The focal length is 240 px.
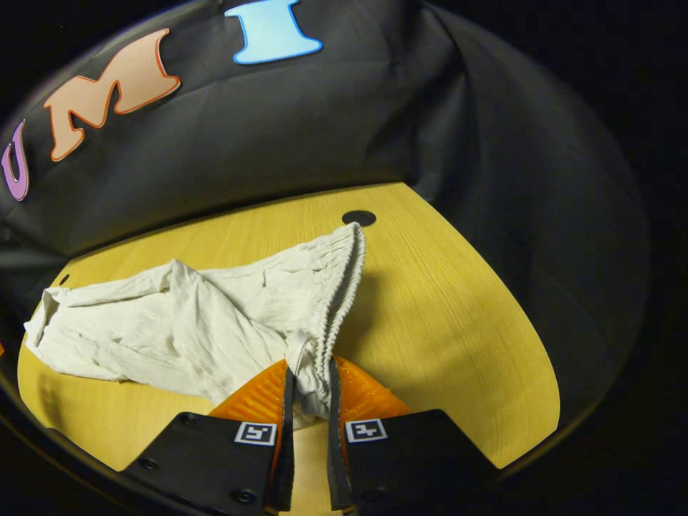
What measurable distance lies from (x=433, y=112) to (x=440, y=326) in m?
0.427

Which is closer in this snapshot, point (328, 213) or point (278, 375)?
point (278, 375)

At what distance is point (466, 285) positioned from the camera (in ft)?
0.776

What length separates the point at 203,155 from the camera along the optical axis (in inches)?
12.44

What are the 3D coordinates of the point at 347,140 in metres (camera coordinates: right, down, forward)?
(0.015, -0.238, 0.365)

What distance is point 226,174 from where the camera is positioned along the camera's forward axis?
36.0 centimetres

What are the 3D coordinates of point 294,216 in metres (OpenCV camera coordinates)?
(-0.083, -0.081, 0.381)

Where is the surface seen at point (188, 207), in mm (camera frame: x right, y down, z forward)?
(-318, -123, 386)

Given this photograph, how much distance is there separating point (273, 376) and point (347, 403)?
45 millimetres

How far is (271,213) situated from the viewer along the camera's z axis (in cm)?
39.9

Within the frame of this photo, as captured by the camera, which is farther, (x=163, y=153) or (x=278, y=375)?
(x=163, y=153)

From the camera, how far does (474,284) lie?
9.31 inches

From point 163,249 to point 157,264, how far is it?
5.0cm

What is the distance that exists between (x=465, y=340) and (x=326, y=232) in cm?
24.6

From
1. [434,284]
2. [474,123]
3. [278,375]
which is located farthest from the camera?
[474,123]

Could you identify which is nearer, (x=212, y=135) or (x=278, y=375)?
(x=278, y=375)

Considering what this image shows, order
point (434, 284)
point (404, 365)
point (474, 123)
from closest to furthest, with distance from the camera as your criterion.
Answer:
point (404, 365) → point (434, 284) → point (474, 123)

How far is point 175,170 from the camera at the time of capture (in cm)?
31.6

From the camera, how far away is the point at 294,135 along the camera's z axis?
13.24 inches

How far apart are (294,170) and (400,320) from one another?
13.44 inches

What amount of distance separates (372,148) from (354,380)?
1.370 feet

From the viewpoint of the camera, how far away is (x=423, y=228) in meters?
0.330

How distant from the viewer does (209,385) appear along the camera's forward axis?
5.33 inches
